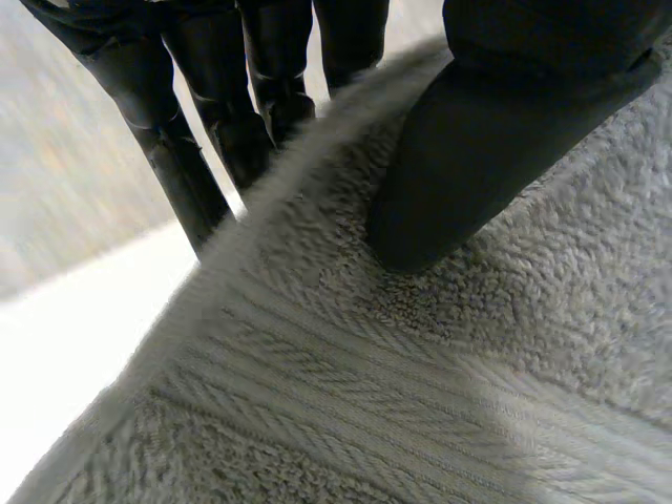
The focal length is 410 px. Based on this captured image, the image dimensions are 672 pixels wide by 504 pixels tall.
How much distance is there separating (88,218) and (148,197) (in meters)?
0.085

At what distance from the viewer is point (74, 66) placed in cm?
51.8

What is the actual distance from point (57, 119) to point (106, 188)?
0.102 meters

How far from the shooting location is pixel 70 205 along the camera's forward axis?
566mm

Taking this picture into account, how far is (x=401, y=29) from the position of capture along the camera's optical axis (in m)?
0.681

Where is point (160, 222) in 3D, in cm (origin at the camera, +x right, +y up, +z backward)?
(-26.7, 5.1, -62.0)

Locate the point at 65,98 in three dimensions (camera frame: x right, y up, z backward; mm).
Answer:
(-348, 202, -524)

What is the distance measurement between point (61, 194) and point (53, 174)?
0.091 feet

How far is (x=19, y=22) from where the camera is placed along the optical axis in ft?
1.585

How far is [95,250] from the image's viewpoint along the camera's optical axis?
0.596m

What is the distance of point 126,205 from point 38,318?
189 mm

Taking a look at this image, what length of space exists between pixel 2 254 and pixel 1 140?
0.498 feet

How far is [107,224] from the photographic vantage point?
592 millimetres

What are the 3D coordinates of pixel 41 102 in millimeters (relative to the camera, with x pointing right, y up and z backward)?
(-373, 194, -516)

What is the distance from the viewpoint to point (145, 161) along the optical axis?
58.7 centimetres

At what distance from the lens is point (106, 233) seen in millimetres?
595

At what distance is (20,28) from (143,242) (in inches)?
11.35

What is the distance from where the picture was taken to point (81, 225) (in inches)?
22.78
